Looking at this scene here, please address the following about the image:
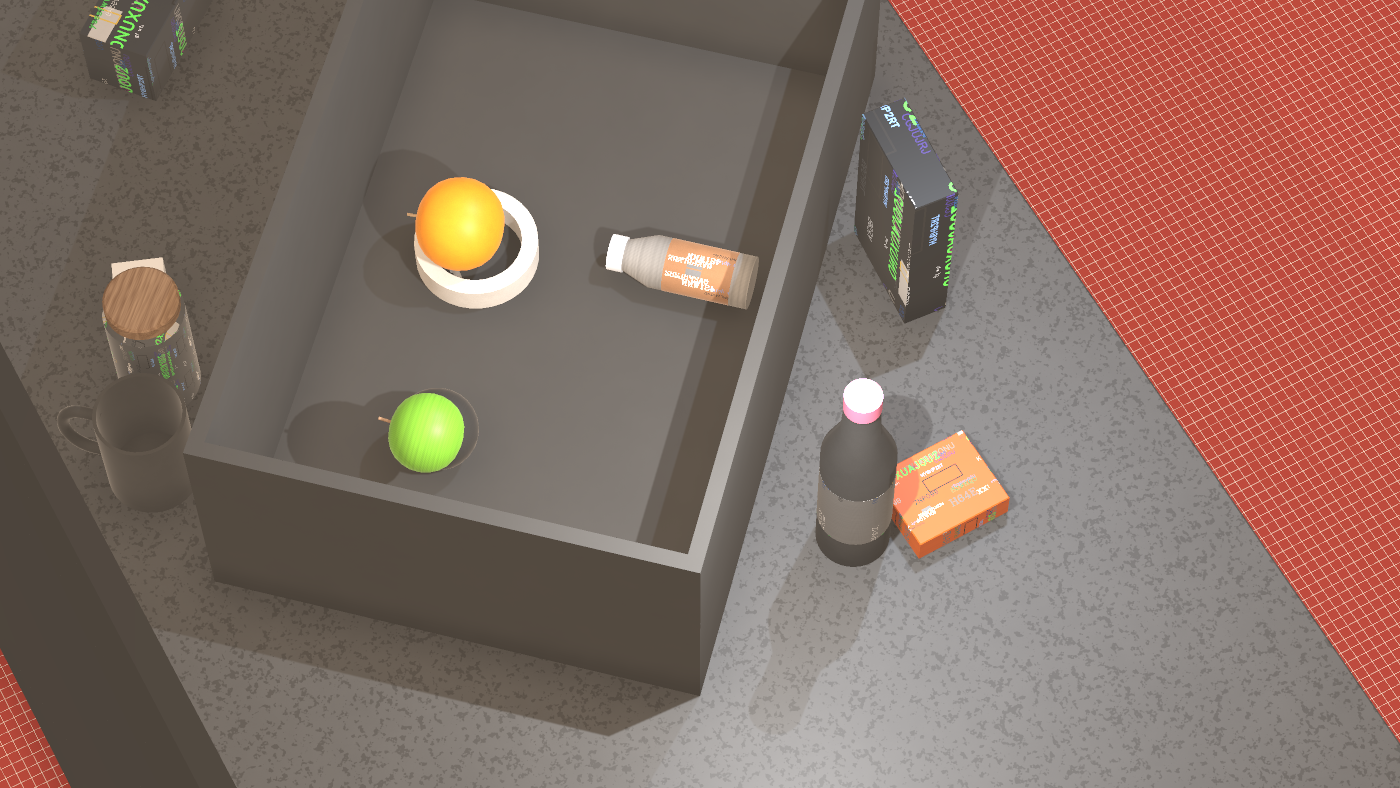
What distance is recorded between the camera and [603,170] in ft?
10.815

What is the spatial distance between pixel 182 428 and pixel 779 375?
47.5cm

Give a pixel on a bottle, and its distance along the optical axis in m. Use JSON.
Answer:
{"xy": [686, 268], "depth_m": 3.202}

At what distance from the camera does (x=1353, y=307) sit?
13.477 ft

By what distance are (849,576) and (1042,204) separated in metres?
1.134

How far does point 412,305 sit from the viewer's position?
10.608 feet

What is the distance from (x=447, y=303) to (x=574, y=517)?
0.226 metres

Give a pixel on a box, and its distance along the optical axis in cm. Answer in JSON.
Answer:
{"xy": [905, 210], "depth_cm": 309.6}

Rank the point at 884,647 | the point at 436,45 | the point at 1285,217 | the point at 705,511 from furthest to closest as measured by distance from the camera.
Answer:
the point at 1285,217, the point at 436,45, the point at 884,647, the point at 705,511

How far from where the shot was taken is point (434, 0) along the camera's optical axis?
3379mm

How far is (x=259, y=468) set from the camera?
291.6cm

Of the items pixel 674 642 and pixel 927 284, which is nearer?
pixel 674 642

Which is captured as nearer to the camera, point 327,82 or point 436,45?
point 327,82

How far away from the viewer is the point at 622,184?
3.290 metres

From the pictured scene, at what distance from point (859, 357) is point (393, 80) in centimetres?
46.1

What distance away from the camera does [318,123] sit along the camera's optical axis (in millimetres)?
3062

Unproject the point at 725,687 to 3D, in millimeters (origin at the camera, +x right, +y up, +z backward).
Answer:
(20, -231, -3071)

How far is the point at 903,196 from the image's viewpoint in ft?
10.126

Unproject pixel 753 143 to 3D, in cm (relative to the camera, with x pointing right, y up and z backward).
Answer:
(4.5, 21.2, -330.9)
